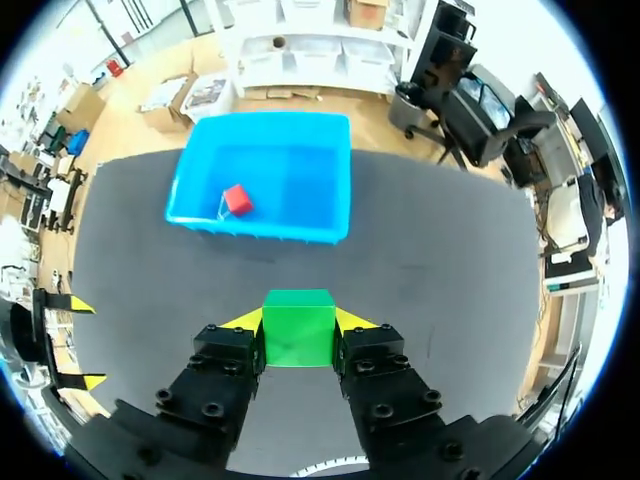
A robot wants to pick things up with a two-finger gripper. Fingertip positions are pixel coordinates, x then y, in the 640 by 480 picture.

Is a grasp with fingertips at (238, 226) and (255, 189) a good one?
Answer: No

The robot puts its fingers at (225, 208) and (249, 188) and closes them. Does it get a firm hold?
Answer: Yes

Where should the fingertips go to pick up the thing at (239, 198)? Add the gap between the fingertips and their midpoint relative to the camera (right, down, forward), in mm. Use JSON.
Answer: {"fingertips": [[221, 210], [256, 187]], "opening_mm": 60, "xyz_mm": [-99, -50, 290]}

